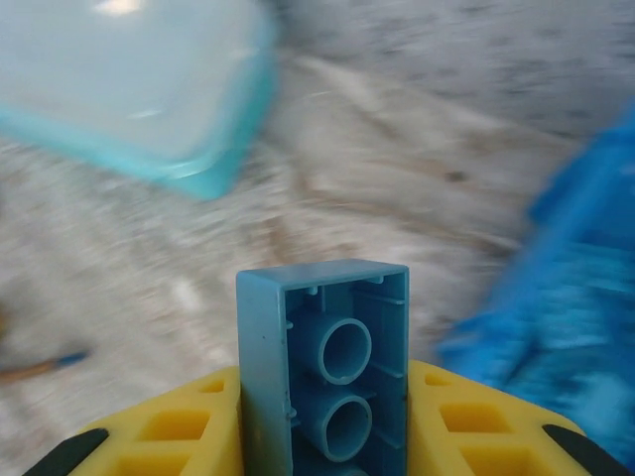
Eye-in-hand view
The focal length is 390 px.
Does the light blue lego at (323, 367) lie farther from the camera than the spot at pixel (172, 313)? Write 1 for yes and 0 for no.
0
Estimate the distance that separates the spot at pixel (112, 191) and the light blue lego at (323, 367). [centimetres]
33.3
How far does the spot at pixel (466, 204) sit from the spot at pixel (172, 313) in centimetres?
25.7
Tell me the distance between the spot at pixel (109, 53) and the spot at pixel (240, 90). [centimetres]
8.4
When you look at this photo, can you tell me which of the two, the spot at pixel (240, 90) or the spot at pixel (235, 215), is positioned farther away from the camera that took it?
spot at pixel (235, 215)
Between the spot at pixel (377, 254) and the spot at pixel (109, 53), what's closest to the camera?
spot at pixel (109, 53)
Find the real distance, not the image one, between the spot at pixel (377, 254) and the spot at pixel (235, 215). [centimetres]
12.4
